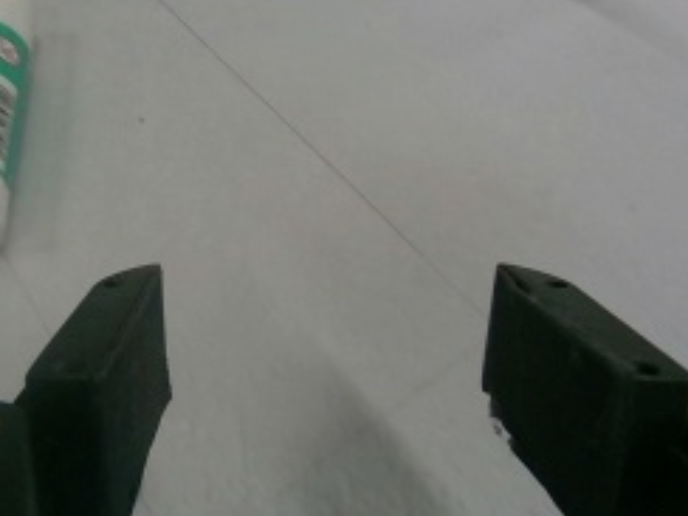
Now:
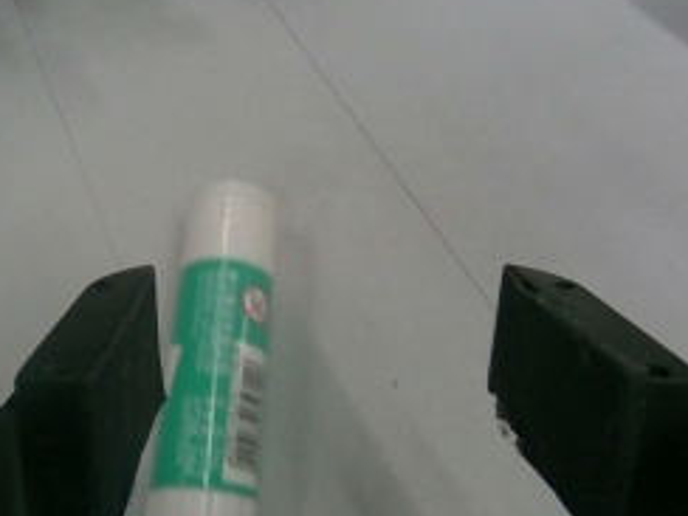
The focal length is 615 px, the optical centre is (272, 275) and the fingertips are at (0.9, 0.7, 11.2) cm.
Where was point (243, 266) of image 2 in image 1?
out of view
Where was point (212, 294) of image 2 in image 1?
out of view
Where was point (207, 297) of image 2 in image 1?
out of view
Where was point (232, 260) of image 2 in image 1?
out of view
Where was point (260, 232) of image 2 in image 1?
[14, 6]
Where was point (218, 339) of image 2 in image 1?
out of view
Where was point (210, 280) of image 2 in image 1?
out of view
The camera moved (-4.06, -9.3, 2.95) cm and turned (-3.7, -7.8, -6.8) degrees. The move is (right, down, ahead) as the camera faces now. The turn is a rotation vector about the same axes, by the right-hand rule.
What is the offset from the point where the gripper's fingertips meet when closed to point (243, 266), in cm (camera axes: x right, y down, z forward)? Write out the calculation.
In image 1: out of view, so can't triangulate
Depth ~ 15.6 cm
Right of the camera = (x - centre x) * depth / focal length = (243 - 272) * 15.6 / 615 = -0.7 cm
Down from the camera = (y - centre y) * depth / focal length = (266 - 275) * 15.6 / 615 = -0.2 cm
From the fingertips = (right, down, depth) - fingertips = (-0.7, -0.2, 15.6) - (0.9, 0.7, 11.2) = (-1.6, -0.9, 4.4) cm
Is that point where the fingertips would close? no
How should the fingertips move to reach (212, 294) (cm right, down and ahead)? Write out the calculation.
In image 1: out of view, so can't triangulate
Depth ~ 15.1 cm
Right of the camera = (x - centre x) * depth / focal length = (212 - 272) * 15.1 / 615 = -1.5 cm
Down from the camera = (y - centre y) * depth / focal length = (294 - 275) * 15.1 / 615 = 0.5 cm
From the fingertips = (right, down, depth) - fingertips = (-1.5, 0.5, 15.1) - (0.9, 0.7, 11.2) = (-2.4, -0.2, 3.9) cm
Is that point where the fingertips would close? no
